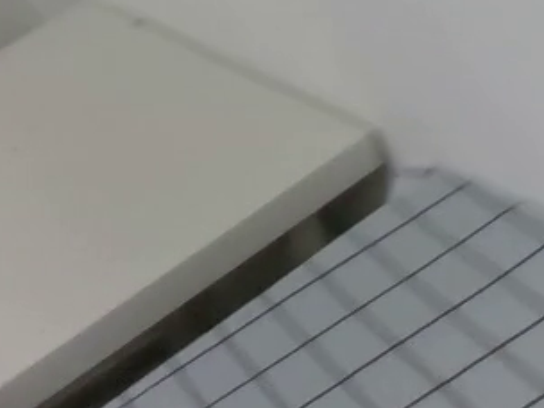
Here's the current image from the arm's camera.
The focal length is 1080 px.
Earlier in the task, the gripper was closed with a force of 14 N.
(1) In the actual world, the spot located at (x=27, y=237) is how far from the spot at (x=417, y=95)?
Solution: 368 millimeters
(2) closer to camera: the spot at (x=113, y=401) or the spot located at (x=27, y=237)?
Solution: The spot at (x=113, y=401)
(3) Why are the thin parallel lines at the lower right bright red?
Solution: They're dark, not red.
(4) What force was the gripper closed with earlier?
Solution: The gripper was closed with a force of 14 N.
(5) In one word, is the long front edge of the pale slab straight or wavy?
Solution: Straight
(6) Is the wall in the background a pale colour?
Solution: Yes, it's pale.
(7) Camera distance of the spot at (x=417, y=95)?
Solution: 730 millimeters
